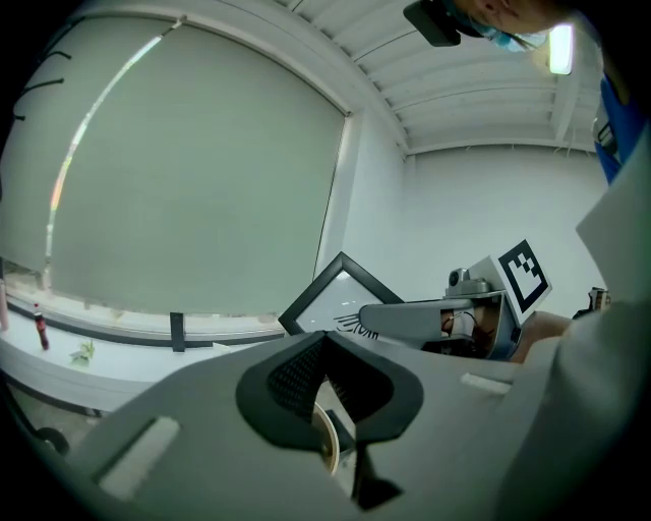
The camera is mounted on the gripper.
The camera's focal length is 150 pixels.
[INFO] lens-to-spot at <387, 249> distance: 1.60 m.
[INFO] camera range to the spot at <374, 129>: 1.27 m.
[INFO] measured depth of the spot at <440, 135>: 1.34 m.
